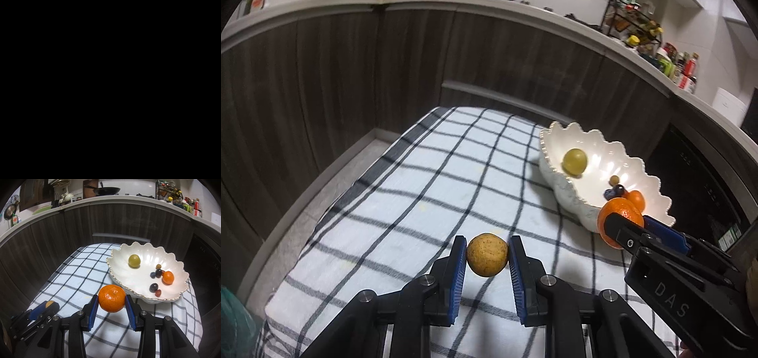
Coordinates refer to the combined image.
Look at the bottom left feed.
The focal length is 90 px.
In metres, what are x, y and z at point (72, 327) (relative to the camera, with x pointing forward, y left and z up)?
(0.056, 0.033, -0.045)

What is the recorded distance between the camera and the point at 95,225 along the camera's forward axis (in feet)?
2.41

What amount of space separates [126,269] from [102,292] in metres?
0.20

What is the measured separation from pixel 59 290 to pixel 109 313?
184 millimetres

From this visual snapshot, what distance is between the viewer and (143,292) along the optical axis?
0.784ft

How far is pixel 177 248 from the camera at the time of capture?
2.039 ft

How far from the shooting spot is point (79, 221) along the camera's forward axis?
0.73m

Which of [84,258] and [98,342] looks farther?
[84,258]

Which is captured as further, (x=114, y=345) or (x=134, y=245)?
(x=134, y=245)

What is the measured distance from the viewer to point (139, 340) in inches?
5.72

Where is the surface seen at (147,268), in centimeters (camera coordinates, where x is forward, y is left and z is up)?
(31.6, -13.9, 2.3)

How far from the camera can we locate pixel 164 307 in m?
0.20

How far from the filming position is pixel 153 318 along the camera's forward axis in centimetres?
7.0

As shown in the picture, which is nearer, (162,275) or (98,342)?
(98,342)

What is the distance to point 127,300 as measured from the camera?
0.10m

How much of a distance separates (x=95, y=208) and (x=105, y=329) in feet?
2.83

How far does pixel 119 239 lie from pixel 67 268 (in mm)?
602
